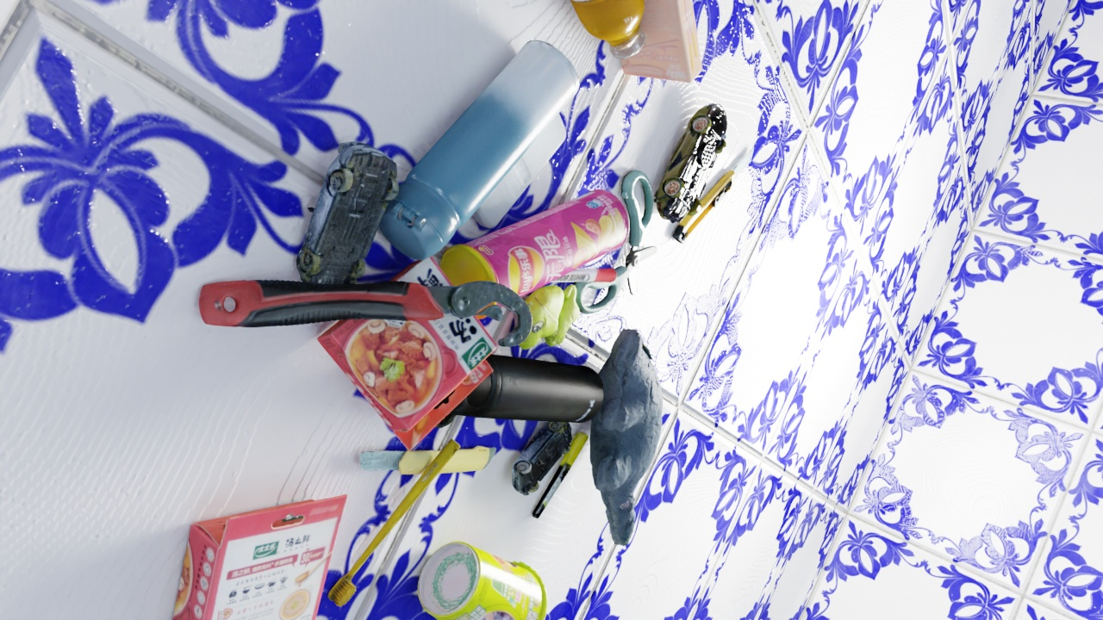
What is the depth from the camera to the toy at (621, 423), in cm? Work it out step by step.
Edges: (644, 345), (611, 537)
True size across the view ≈ 24.7 cm
Size in pixels = √((644 - 611)² + (537 - 345)²) = 195 px
Focal length ≈ 790 px
Distance from the camera = focal length · true size / size in pixels = 790 · 24.7 / 195 = 100.1 cm
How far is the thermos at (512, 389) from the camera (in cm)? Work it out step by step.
Edges: (456, 406), (601, 405)
True size across the view ≈ 15.4 cm
Size in pixels = √((601 - 456)² + (406 - 405)²) = 145 px
Distance from the camera = focal length · true size / size in pixels = 790 · 15.4 / 145 = 83.9 cm
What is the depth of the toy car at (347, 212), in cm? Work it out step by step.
Edges: (376, 149), (319, 283)
True size across the view ≈ 11.3 cm
Size in pixels = √((376 - 319)² + (283 - 149)²) = 146 px
Distance from the camera = focal length · true size / size in pixels = 790 · 11.3 / 146 = 61.1 cm
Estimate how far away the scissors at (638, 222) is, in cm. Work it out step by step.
Edges: (644, 174), (582, 313)
True size across the view ≈ 18.2 cm
Size in pixels = √((644 - 582)² + (313 - 174)²) = 152 px
Distance from the camera = focal length · true size / size in pixels = 790 · 18.2 / 152 = 94.6 cm
